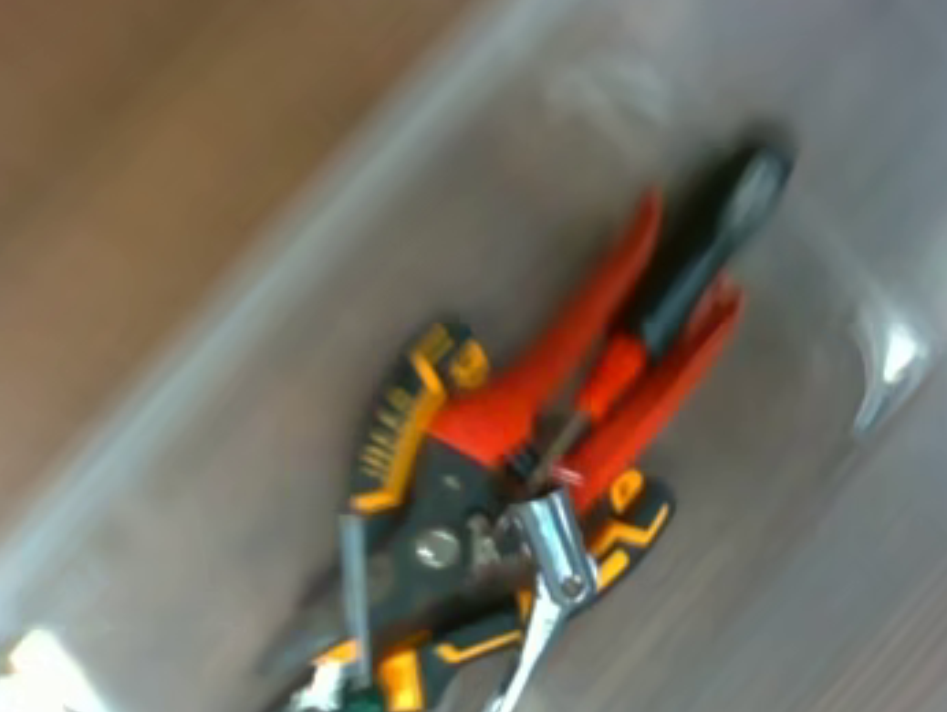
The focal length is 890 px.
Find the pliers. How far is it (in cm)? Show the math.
Location: (455, 455)
Opposite edges: (369, 573), (766, 142)
Apparent span = sqrt((766 - 369)^2 + (573 - 142)^2) = 586 px
True span ≈ 16.5 cm
Distance = focal length * true span / apparent span = 890 * 16.5 / 586 = 25.1 cm
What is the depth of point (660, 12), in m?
0.262
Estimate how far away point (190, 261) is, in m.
0.249
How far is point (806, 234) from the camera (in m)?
0.278
